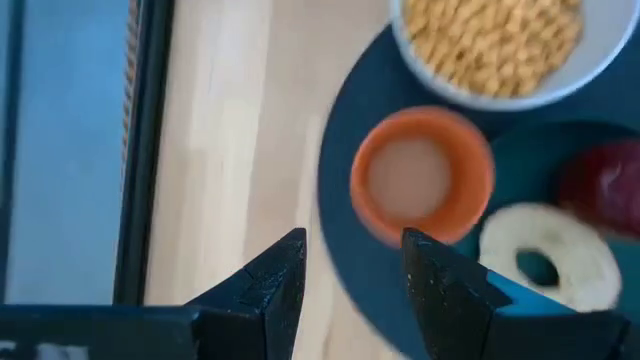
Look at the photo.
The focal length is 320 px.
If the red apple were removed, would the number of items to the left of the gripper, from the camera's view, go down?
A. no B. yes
A

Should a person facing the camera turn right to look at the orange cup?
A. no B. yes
A

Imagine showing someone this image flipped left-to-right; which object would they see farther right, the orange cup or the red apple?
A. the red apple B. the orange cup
B

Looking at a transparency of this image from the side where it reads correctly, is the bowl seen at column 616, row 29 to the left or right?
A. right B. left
A

